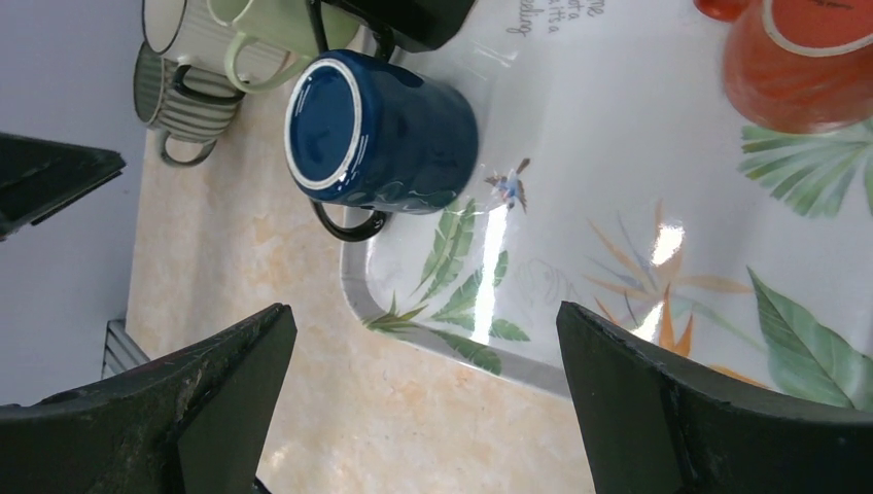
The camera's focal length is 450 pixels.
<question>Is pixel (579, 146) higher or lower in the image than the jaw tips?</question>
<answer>In the image, pixel (579, 146) appears higher than the jaw tips.</answer>
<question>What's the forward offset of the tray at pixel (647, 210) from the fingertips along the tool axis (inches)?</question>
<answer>About 3.0 in along the axis.</answer>
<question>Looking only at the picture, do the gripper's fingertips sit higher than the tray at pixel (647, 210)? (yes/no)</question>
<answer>No.</answer>
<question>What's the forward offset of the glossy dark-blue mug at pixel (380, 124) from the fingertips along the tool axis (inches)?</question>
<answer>About 4.3 in along the axis.</answer>
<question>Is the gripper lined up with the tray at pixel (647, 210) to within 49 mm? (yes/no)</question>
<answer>no</answer>
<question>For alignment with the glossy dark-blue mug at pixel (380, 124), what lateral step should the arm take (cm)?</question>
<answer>Should be 2.4 cm to the left.</answer>
